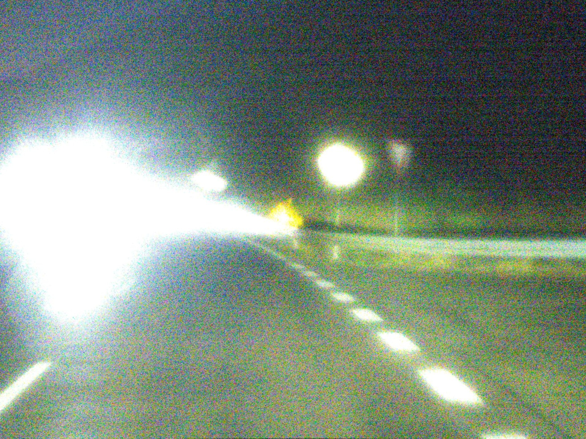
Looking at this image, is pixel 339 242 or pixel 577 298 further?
pixel 339 242

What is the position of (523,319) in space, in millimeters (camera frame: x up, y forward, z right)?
(-1253, 15819, 2901)

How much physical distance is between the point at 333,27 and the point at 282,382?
88.3 feet

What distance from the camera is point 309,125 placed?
120 ft

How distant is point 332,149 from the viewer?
36770 mm

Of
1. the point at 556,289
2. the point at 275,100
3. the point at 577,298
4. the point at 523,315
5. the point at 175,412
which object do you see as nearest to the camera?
the point at 175,412

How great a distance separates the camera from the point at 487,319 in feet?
53.2

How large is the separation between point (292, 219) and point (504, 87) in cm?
734

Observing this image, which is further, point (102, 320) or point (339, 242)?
point (339, 242)

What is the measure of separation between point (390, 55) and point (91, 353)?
2564 centimetres

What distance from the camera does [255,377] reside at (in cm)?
1066

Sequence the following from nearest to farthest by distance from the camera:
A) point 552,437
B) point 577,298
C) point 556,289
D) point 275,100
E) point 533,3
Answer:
point 552,437 < point 577,298 < point 556,289 < point 533,3 < point 275,100

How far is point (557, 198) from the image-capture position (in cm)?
3435

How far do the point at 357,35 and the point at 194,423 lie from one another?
28.7 meters

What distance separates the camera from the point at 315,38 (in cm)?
3666

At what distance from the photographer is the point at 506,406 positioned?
30.5ft

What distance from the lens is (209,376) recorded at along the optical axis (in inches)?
417

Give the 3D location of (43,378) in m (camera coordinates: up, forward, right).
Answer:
(-1.35, 10.64, -2.12)

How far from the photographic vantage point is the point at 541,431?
798cm

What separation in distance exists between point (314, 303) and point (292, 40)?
25.2 feet

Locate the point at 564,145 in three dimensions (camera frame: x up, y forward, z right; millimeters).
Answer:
(2139, 36467, 7868)

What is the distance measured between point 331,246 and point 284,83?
195 inches

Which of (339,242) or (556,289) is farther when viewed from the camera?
(339,242)
